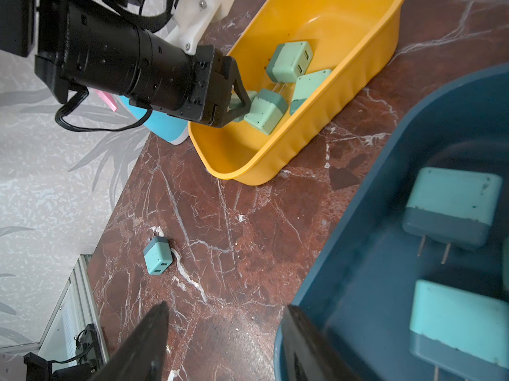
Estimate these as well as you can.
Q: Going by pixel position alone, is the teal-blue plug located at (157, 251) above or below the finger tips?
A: above
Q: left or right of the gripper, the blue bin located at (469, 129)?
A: right
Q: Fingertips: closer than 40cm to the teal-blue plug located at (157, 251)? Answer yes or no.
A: yes
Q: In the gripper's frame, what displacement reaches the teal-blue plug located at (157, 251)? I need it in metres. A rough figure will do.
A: left 0.11, down 0.15, forward 0.20
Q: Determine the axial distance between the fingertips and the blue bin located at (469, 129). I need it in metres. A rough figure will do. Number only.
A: 0.10
